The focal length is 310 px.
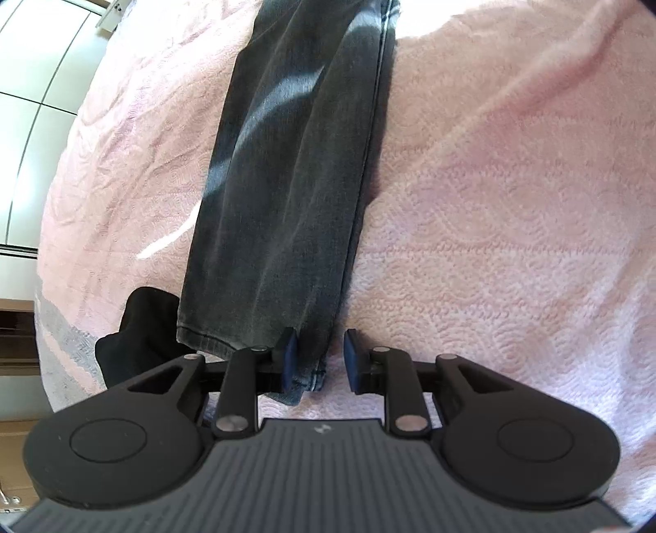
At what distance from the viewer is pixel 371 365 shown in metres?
0.10

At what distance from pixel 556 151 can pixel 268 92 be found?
207mm

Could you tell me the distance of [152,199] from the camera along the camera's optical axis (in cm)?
31.9

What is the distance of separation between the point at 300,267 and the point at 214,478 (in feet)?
0.49

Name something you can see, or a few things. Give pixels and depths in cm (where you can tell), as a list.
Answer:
- white cabinet panels (37, 82)
- black fabric garment (139, 323): 25.8 cm
- dark grey denim trouser leg (282, 184): 21.4 cm
- pale pink bedspread (491, 246): 13.7 cm

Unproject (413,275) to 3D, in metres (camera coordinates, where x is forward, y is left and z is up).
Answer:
(0.158, -0.047, -0.002)

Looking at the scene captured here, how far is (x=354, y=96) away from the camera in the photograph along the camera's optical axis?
6.96 inches

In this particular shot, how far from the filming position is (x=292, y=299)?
18.9 centimetres

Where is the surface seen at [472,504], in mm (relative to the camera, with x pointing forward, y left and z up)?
(37, -25, -40)

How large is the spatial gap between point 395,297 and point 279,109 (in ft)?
0.53

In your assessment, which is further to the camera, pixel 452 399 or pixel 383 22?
pixel 383 22

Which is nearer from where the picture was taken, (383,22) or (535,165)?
(535,165)

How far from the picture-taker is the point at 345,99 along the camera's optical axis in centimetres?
17.9

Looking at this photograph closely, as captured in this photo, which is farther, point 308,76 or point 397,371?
point 308,76

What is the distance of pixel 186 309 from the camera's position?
9.45 inches

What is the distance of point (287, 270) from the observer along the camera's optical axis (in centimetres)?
19.1

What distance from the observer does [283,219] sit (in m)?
0.21

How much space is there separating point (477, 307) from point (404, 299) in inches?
1.56
